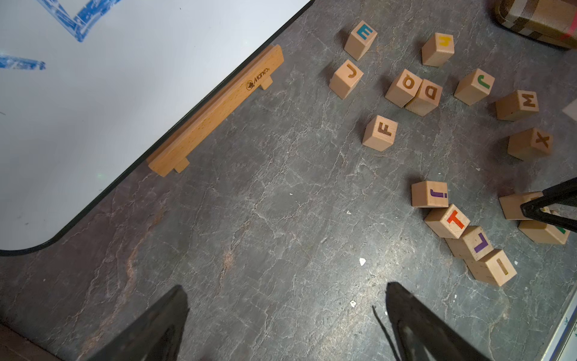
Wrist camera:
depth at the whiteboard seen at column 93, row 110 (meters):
0.163
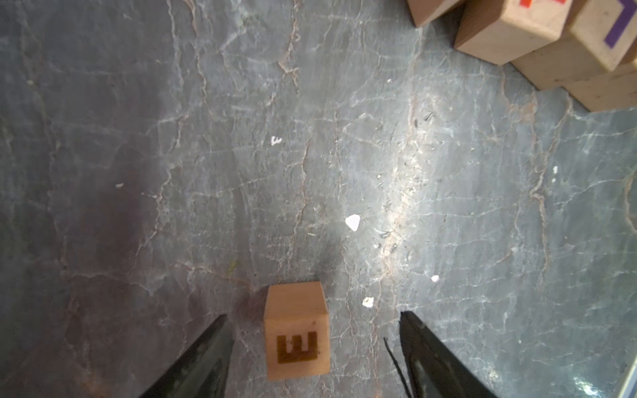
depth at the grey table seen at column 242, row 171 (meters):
0.116
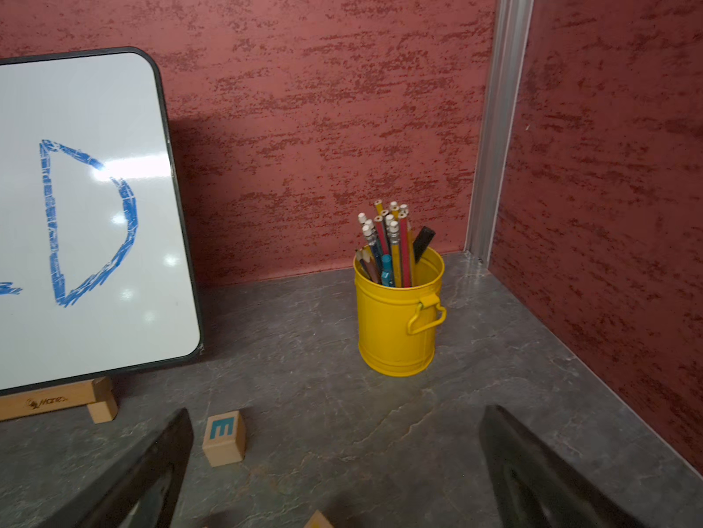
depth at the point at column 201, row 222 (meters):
0.466
